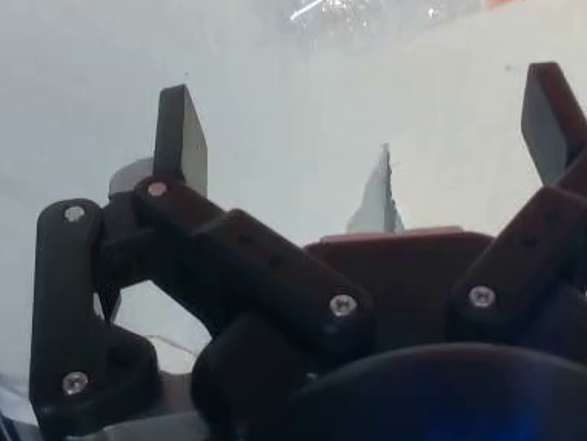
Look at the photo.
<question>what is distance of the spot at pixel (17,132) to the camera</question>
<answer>670 millimetres</answer>
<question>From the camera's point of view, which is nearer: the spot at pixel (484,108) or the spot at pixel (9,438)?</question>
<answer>The spot at pixel (484,108)</answer>
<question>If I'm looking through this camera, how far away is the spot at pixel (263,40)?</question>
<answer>621 millimetres</answer>
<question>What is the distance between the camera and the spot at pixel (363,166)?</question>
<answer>705 millimetres</answer>
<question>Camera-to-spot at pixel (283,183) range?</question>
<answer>715 millimetres</answer>
